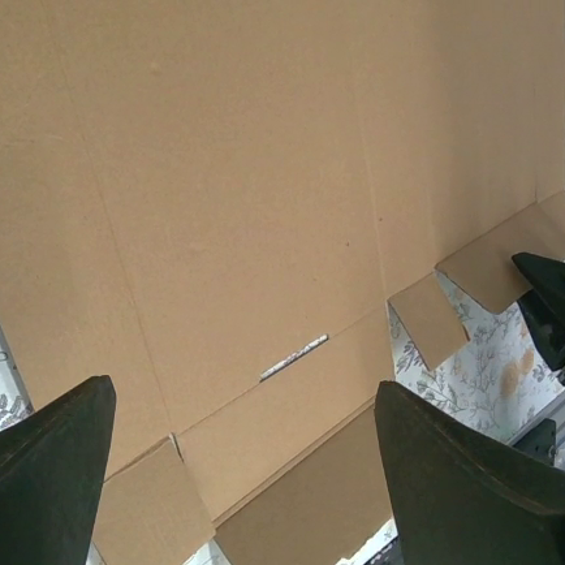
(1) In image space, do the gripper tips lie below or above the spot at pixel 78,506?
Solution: above
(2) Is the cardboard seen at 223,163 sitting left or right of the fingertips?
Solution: left
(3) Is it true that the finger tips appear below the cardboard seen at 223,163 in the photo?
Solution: yes
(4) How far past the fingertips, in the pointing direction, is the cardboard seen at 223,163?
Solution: 16 cm
